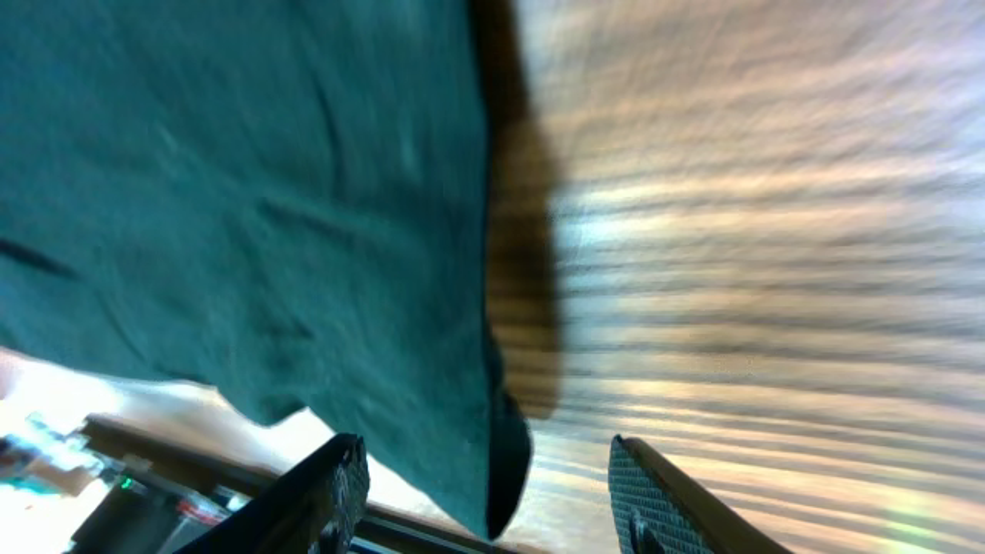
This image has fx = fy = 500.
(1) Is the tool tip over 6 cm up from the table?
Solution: No
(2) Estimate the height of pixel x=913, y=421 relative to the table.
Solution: It's 0.0 cm up.
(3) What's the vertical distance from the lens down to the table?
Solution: It's 6.5 cm up.
